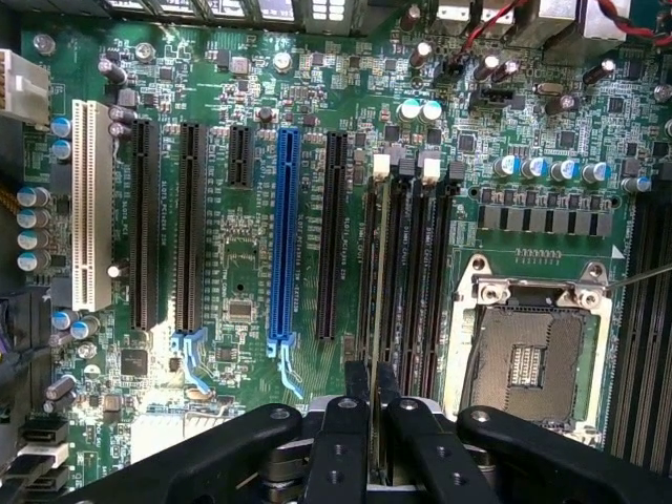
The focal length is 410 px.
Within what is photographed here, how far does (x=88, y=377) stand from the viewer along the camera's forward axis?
0.187 meters

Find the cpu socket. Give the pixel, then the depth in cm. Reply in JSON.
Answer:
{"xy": [531, 353], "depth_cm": 19.2}

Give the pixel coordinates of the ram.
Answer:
(379,274)

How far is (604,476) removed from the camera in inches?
3.02

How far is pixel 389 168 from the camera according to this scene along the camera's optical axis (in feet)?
0.591

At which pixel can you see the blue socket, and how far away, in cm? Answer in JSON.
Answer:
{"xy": [284, 232], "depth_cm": 17.5}

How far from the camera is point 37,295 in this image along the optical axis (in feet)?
0.565

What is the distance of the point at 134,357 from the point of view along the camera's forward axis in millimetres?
186

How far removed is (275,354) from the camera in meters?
0.174

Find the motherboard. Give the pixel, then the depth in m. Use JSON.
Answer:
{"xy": [237, 264], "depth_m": 0.185}

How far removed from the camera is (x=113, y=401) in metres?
0.187

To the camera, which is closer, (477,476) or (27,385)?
(477,476)

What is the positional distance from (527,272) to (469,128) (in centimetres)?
7.0

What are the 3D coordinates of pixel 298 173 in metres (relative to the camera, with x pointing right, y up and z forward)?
(-0.016, 0.036, 0.179)

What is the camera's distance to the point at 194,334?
0.587 feet

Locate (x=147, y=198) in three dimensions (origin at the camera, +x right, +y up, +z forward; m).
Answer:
(-0.078, 0.024, 0.171)

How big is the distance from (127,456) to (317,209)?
0.478ft

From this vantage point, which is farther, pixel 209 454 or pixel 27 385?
pixel 27 385

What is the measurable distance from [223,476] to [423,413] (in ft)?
0.168

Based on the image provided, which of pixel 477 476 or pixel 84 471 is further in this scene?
pixel 84 471

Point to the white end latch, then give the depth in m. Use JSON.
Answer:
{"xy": [383, 164], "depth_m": 0.165}

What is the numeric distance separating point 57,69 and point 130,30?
0.115 feet
